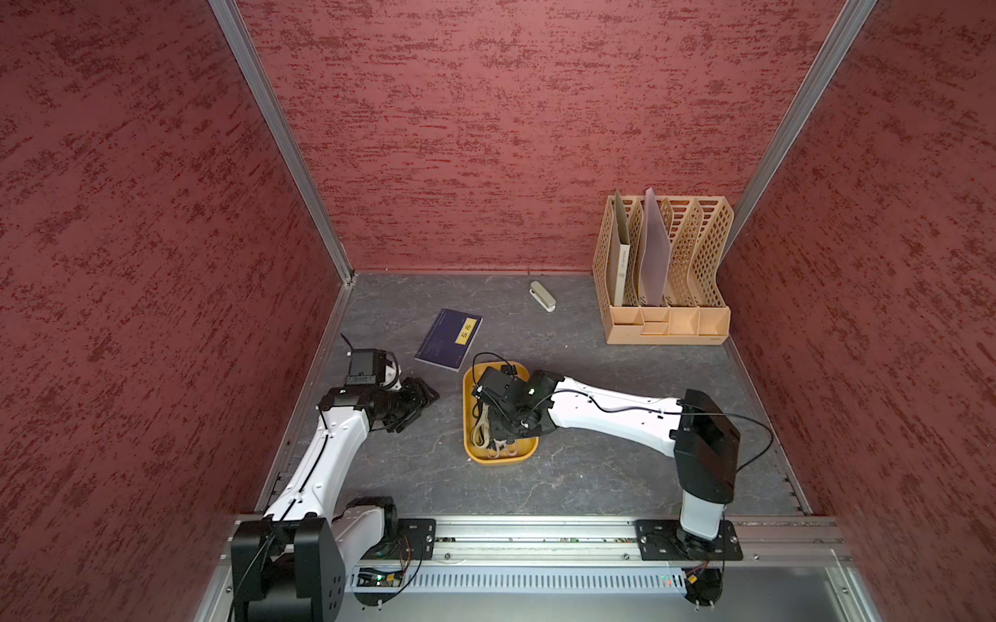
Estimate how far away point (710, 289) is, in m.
1.123
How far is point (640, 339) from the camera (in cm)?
103.4
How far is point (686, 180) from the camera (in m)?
1.018
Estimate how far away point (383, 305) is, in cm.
115.2
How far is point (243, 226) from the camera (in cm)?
79.1
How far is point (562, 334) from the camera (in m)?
1.087
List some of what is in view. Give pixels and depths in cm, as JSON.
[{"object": "beige stapler", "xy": [537, 291], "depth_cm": 115.0}, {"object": "grey folder in organizer", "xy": [655, 263], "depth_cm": 104.7}, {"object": "dark blue book", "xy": [445, 346], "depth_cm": 104.3}, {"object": "white book in organizer", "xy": [621, 242], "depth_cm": 88.4}, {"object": "beige plastic file organizer", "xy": [655, 264], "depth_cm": 104.8}]
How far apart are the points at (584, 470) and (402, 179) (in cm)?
86.0
